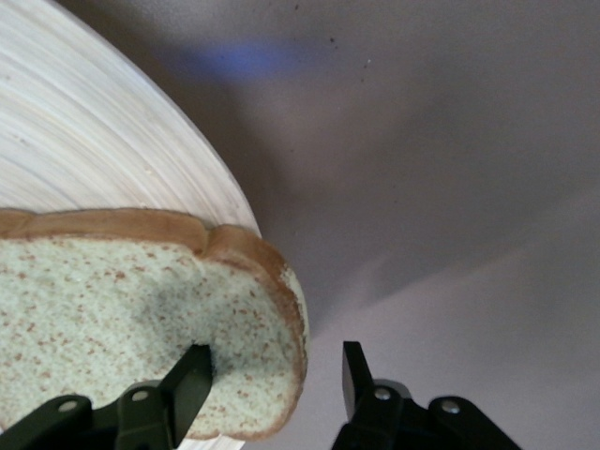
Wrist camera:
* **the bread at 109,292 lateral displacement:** Left 5.9 cm.
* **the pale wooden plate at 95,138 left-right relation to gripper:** Left.
